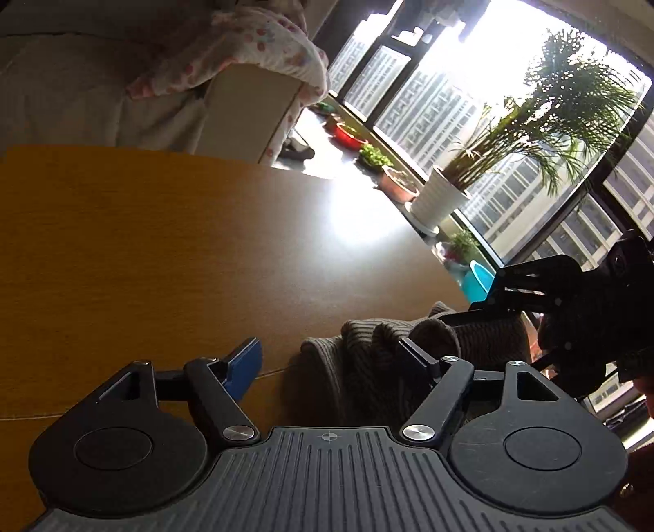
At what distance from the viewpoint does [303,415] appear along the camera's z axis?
18.7 centimetres

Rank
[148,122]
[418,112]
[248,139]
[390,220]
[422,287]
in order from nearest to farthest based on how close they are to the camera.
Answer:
[422,287] < [390,220] < [148,122] < [248,139] < [418,112]

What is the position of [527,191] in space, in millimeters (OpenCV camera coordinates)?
(1425, -560, 1788)

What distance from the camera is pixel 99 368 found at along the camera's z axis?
132 mm

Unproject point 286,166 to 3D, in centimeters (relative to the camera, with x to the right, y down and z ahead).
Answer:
(-23.3, -60.7, 171.7)

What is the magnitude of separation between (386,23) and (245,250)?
3650 mm

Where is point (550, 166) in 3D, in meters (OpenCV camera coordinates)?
(1.456, -0.675, 1.515)

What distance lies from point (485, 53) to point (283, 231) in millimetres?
2628

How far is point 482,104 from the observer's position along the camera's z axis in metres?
2.021

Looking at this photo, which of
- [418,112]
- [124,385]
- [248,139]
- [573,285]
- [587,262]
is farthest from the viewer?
[418,112]

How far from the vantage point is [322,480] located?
47mm

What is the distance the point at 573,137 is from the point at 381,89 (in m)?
2.082

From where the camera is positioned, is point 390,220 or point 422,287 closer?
point 422,287

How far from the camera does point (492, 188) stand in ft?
6.567

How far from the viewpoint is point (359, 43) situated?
9.834 feet

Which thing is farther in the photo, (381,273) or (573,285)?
(381,273)

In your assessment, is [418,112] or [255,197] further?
[418,112]

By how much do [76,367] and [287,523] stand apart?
159 millimetres

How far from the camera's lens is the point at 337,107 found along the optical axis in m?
3.184

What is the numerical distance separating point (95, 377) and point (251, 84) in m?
0.737

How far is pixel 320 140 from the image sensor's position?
2.446 meters

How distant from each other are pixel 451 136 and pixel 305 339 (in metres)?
2.643

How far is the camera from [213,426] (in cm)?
6.4
